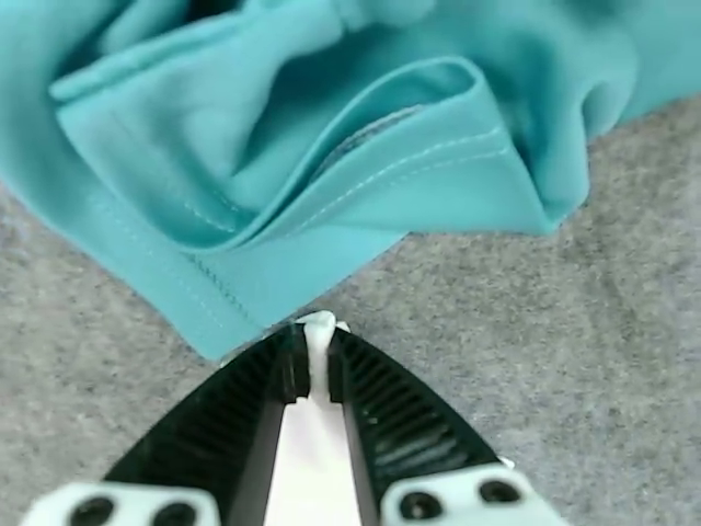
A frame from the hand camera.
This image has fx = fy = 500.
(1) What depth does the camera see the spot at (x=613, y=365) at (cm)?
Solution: It's about 14.0 cm away.
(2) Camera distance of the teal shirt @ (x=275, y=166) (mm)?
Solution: Around 107 mm.
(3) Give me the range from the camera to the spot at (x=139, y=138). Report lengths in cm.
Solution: I'd say 8.3 cm.
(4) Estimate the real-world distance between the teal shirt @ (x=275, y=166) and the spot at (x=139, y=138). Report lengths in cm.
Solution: Somewhere around 3.1 cm.
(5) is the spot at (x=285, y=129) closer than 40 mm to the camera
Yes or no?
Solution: No.
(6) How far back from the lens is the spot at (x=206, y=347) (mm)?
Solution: 130 mm.
